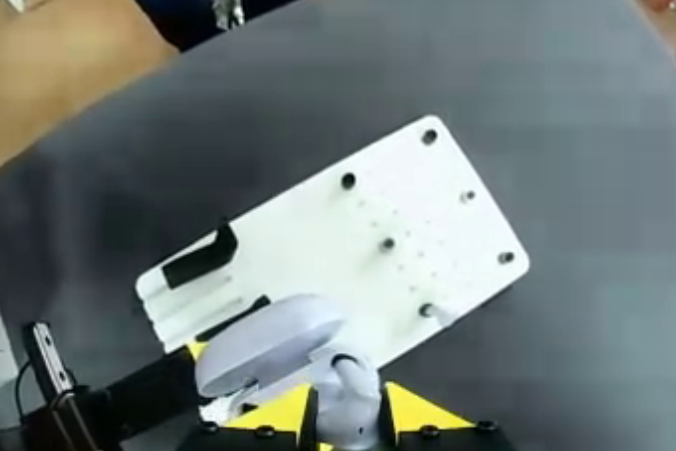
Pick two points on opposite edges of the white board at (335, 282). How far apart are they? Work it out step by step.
Physical size ~ 15.7 cm
Edge pixels: (286, 193), (381, 365)
Size in pixels = sqrt((381 - 286)**2 + (365 - 193)**2) = 196 px
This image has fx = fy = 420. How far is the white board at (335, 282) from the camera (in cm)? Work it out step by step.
Distance = focal length * physical size / size in pixels = 420 * 15.7 / 196 = 33.6 cm
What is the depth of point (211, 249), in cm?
30.5
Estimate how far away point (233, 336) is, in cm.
11.1
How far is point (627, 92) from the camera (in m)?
0.389
